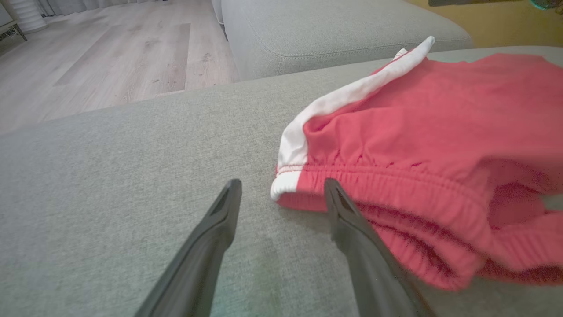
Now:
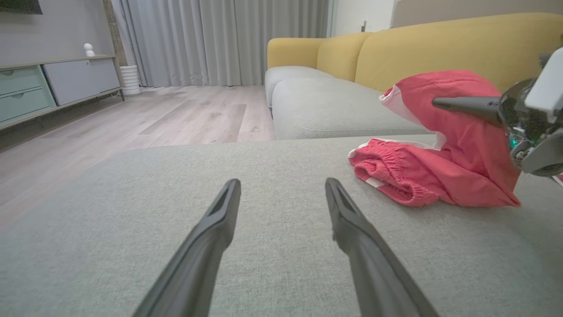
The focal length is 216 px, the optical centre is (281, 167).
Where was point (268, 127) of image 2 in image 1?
[224, 52]
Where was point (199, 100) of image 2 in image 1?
[127, 24]
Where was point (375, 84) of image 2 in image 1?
out of view
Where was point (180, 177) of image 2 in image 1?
[45, 222]
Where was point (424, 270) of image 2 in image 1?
out of view
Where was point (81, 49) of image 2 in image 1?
out of view
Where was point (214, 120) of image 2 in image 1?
[151, 51]
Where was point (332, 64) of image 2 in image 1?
out of view
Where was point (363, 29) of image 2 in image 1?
out of view
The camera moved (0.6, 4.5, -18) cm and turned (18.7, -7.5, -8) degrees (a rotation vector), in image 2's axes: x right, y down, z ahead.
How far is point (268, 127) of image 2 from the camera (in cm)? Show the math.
Match in image 1: (224, 52)
Lens distortion: small
Without the rotation = (224, 52) rotated by (-18.7, 7.5, 8) degrees = (268, 129)
Disparity in y = 129 - 127 = 2 px, too small to triangulate
Estimated depth ~ 167.9 cm
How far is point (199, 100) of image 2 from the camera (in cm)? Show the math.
Match in image 1: (127, 24)
Lens distortion: too large to triangulate
Estimated depth ~ 251.7 cm
